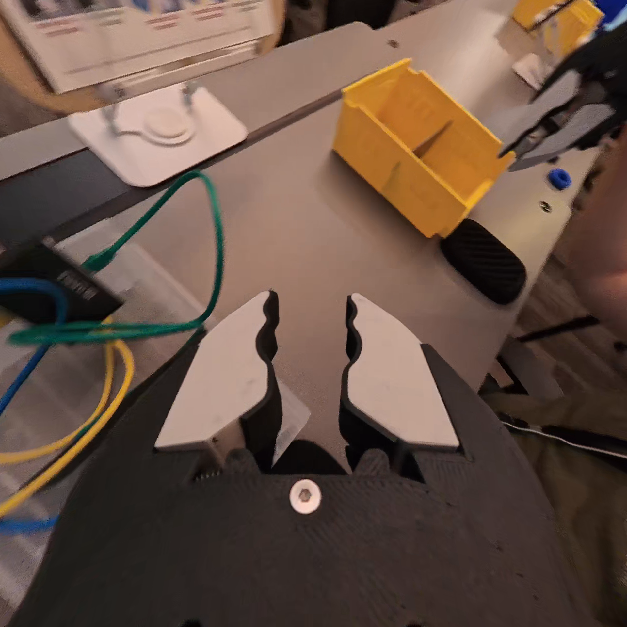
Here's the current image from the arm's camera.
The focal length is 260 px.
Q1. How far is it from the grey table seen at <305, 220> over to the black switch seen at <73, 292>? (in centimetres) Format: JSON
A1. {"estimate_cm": 33}

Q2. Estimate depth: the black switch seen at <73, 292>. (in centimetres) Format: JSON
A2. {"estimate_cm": 24}

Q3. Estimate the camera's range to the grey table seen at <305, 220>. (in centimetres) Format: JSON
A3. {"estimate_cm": 45}

